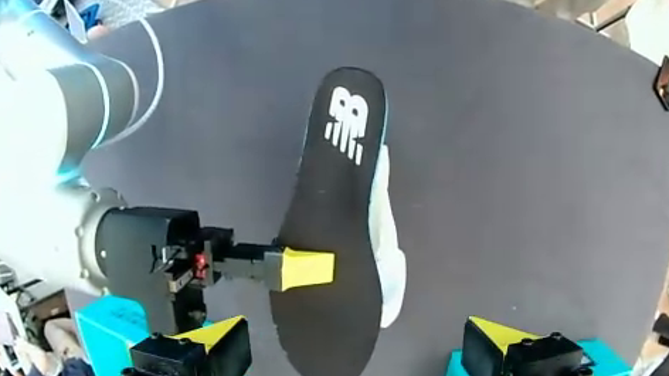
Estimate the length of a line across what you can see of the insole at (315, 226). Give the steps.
True size: about 6.5 cm
Edges: (280, 226), (368, 227)
Size in pixels = sqrt((368 - 280)^2 + (227 - 226)^2) = 88 px
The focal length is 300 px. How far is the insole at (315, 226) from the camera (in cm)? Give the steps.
Distance from the camera = focal length * true size / size in pixels = 300 * 6.5 / 88 = 22.2 cm
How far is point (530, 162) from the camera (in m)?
0.435
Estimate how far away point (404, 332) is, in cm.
48.6
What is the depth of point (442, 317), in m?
0.478
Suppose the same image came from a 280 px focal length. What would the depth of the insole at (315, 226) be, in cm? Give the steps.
Distance from the camera = focal length * true size / size in pixels = 280 * 6.5 / 88 = 20.7 cm
